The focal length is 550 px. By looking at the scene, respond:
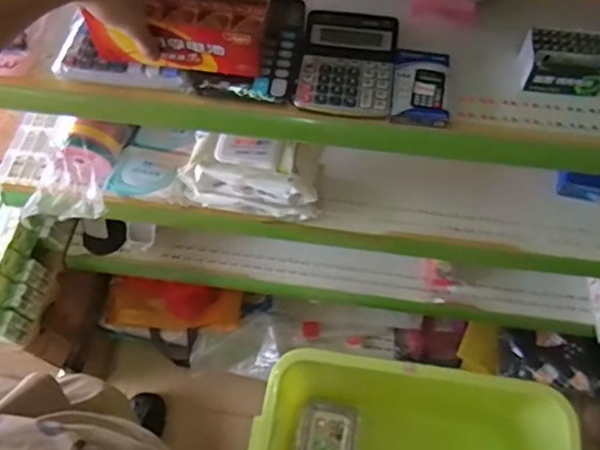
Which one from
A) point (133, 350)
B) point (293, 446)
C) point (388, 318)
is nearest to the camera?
point (293, 446)

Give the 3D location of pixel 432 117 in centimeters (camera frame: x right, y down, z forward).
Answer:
(15.0, -12.2, 62.2)

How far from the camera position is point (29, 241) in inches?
43.87

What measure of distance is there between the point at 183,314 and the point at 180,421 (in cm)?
34.5

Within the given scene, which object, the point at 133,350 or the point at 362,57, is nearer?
the point at 362,57

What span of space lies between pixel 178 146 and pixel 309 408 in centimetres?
59.9

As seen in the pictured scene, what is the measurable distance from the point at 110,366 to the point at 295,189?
105.7cm

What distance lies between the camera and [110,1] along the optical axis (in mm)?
504

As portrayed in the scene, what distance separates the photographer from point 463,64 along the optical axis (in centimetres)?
69.3

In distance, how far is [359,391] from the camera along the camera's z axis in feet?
4.545

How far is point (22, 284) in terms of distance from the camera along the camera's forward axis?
3.614 ft

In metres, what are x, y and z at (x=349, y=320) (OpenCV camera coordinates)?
(0.128, 0.248, 1.419)

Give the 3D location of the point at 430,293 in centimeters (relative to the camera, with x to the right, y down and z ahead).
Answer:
(27.7, 14.5, 115.9)

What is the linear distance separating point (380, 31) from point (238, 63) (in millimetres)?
185

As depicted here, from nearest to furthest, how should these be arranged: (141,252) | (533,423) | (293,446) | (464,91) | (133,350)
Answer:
(464,91), (533,423), (293,446), (141,252), (133,350)

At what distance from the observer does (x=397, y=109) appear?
0.626 m

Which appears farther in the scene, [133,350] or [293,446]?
[133,350]

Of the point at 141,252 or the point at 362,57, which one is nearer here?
the point at 362,57

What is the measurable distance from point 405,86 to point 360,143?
84 mm

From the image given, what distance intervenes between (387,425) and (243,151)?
0.838 meters

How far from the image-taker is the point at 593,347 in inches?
51.45

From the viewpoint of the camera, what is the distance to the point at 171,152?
91.8 cm

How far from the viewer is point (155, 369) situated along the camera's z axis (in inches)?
61.72
